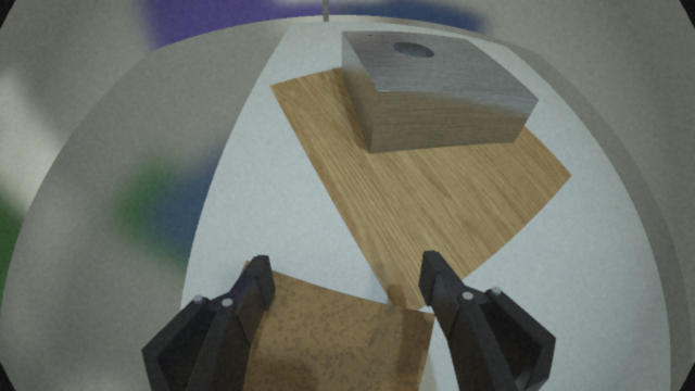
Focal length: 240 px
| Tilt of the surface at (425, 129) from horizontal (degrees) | 90 |
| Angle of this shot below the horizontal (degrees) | 56 |
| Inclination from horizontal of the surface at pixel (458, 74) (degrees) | 0 |
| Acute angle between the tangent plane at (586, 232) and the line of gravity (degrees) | 90 |
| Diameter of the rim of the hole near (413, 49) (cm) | 5.4 |
